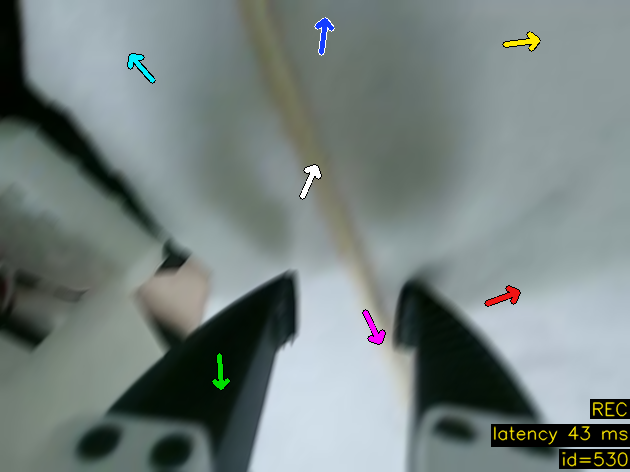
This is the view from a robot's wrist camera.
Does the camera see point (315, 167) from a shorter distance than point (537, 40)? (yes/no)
no
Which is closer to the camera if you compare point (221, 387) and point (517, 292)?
point (221, 387)
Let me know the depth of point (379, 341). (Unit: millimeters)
150 millimetres
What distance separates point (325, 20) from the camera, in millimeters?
99 millimetres
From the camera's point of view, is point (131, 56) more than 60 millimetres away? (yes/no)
yes
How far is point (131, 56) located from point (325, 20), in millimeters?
57 millimetres
